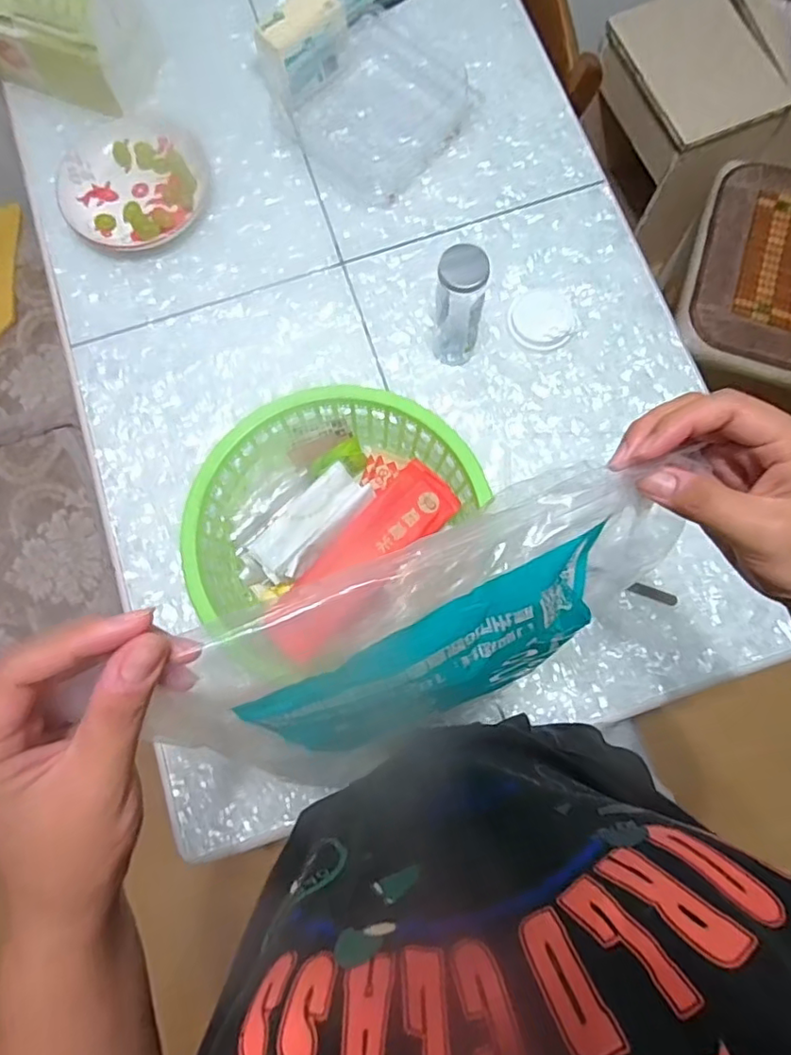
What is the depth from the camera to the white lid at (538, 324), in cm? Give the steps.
Edge pixels: (507, 320), (577, 320)
True size across the line of sight ≈ 9.2 cm
Size in pixels = 577 - 507 = 70 px
Focal length ≈ 570 px
Depth = focal length × true size / size in pixels = 570 × 9.2 / 70 = 74.9 cm
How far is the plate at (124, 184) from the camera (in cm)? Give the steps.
Edge pixels: (55, 182), (211, 182)
True size across the line of sight ≈ 21.7 cm
Size in pixels = 211 - 55 = 156 px
Depth = focal length × true size / size in pixels = 570 × 21.7 / 156 = 79.3 cm
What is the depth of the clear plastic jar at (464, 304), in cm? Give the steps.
Edge pixels: (465, 243), (457, 365)
True size across the line of sight ≈ 14.4 cm
Size in pixels = √((465 - 457)² + (365 - 243)²) = 122 px
Depth = focal length × true size / size in pixels = 570 × 14.4 / 122 = 67.3 cm
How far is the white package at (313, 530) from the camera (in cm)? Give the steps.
Edge pixels: (357, 477), (259, 582)
True size across the line of sight ≈ 16.1 cm
Size in pixels = √((357 - 259)² + (582 - 477)²) = 144 px
Depth = focal length × true size / size in pixels = 570 × 16.1 / 144 = 63.7 cm
